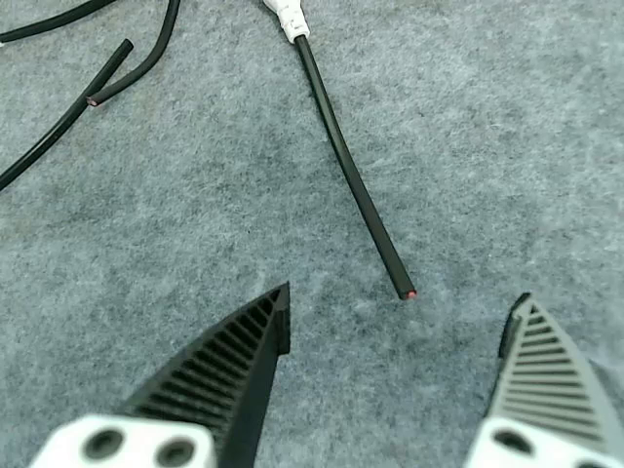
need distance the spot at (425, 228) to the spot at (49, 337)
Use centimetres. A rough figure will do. 16 centimetres or so.
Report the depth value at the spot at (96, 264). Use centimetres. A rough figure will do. Roughly 19 centimetres.
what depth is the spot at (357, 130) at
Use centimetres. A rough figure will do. I'd estimate 18 centimetres.
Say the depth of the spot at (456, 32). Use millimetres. That's 180 millimetres.
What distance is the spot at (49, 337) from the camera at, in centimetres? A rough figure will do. It's roughly 18 centimetres from the lens.
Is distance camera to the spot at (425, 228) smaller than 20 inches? Yes.
